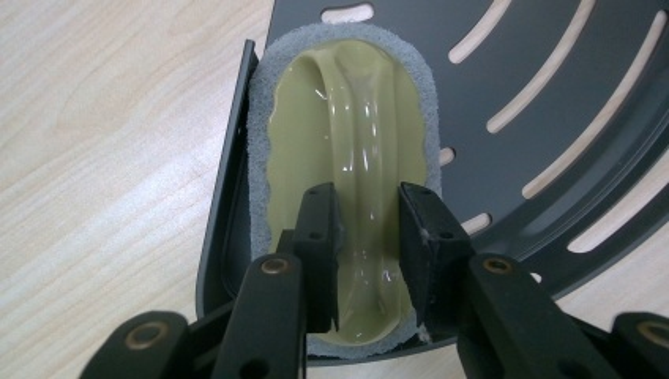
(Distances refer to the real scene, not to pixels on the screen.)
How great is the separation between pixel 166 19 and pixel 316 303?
0.15 metres

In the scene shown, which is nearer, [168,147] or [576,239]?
[168,147]

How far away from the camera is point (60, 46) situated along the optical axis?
156mm

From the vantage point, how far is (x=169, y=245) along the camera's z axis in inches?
6.72

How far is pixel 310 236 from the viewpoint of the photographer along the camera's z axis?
0.253ft

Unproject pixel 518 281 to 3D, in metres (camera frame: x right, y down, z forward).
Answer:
(0.036, 0.018, 0.066)

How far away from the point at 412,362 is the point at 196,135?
6.52 inches

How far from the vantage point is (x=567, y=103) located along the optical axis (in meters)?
0.18

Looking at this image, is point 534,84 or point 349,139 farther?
point 534,84

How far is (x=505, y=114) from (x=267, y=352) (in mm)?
171

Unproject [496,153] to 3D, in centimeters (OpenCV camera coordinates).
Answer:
(8.4, -1.9, 17.8)

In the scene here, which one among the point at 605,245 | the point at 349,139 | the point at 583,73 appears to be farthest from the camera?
the point at 583,73

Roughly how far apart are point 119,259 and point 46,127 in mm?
71

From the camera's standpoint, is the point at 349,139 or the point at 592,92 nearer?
the point at 349,139

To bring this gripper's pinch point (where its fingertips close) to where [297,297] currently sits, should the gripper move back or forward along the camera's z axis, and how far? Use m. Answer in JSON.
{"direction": "back", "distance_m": 0.051}

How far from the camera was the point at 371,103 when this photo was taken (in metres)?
0.10

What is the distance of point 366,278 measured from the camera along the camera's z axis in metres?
0.10

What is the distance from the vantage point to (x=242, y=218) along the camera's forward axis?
170mm

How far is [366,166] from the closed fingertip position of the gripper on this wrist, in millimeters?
21

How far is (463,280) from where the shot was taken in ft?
0.25

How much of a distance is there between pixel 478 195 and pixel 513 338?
13.7cm

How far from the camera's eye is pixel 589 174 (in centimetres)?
18.2

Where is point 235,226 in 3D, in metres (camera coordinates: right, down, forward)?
(-0.049, 0.018, 0.170)

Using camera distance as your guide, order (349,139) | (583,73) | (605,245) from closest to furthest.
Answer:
1. (349,139)
2. (605,245)
3. (583,73)

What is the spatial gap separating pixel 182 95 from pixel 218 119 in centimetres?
2.0

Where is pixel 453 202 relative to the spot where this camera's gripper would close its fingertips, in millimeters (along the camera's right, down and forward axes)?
(53, -1, 66)

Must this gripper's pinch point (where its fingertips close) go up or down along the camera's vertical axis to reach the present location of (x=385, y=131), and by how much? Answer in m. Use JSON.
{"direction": "up", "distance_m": 0.024}
